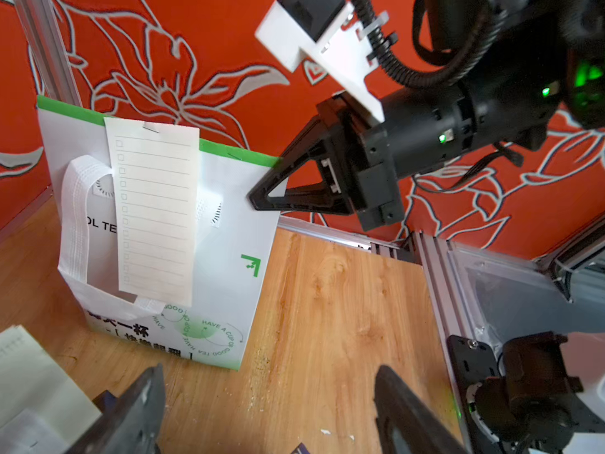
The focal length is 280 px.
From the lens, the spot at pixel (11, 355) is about 113 millimeters away.
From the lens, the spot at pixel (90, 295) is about 272 millimeters away.
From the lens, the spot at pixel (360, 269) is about 536 millimeters away.
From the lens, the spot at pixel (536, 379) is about 331 millimeters away.
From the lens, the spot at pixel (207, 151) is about 205 millimeters away.
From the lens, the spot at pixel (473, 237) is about 643 millimeters away.
